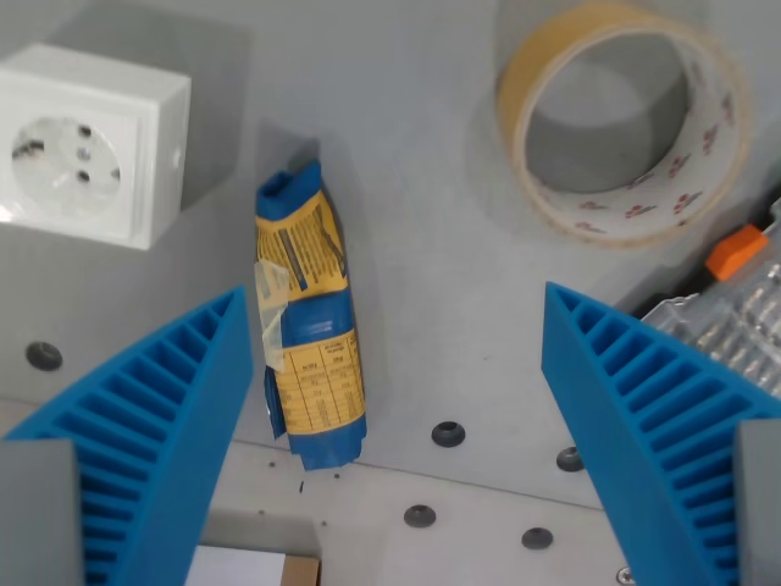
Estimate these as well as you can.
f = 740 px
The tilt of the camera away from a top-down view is 27°.
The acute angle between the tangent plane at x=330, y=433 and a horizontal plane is 9°.
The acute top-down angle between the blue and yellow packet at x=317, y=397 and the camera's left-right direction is 86°.
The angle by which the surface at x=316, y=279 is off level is 24°.
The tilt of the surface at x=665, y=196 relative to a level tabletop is 89°.
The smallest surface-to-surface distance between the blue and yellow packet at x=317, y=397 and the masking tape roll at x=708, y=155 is 7.6cm.
